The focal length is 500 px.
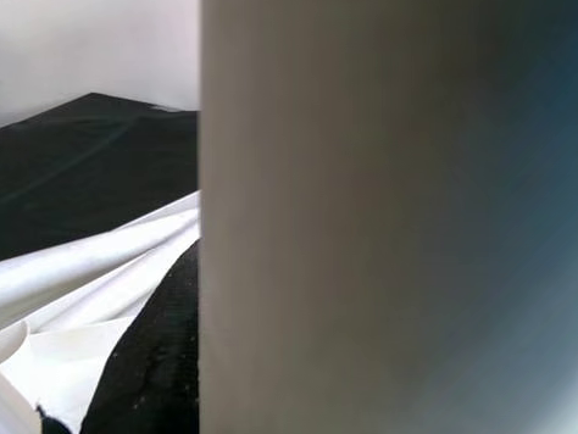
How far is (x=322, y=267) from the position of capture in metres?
0.056

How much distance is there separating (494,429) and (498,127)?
3.9 centimetres

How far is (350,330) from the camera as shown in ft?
0.192

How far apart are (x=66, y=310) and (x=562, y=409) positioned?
0.392 m

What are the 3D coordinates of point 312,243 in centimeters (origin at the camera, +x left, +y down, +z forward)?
(-0.2, 0.3, 5.5)

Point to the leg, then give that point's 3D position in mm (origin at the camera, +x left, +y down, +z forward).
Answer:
(422, 192), at (-13, -3, 51)

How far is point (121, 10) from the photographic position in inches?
31.77

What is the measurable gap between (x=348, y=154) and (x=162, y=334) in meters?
0.041

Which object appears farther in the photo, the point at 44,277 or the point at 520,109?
the point at 44,277

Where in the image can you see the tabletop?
(56, 172)

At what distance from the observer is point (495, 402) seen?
6.3 centimetres

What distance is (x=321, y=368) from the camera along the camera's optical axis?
6.1 cm

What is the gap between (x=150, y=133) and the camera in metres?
0.787

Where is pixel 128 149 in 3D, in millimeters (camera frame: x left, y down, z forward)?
(246, -104, 747)

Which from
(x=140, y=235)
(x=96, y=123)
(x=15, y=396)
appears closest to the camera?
(x=15, y=396)

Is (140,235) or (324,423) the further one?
(140,235)

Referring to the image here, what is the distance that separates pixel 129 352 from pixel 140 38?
33.67 inches

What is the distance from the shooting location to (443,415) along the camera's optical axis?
63mm

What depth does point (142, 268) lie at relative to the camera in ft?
1.433
